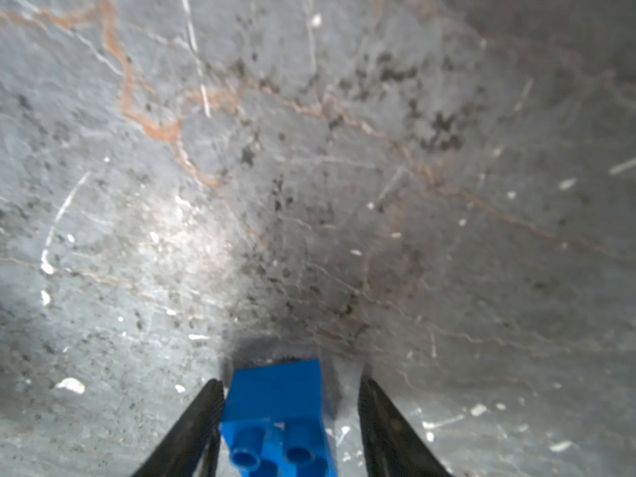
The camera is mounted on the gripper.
**Question:** Could you estimate how far the surface at (466, 354) is from the camera?
**Answer:** 9.3cm

**Question:** I'm trying to figure out if the surface at (226, 23) or the surface at (546, 299) is closer to the camera. Which?
**Answer:** the surface at (226, 23)

**Question:** How much distance separates the camera from the surface at (259, 322)?
**Answer:** 8.7cm

**Question:** How much further from the camera does the surface at (475, 318) appear to be than the surface at (61, 94)?
**Answer:** 2.6cm

**Question:** Let me check the distance from the surface at (546, 299) to the surface at (475, 318).
**Answer:** 2.0cm

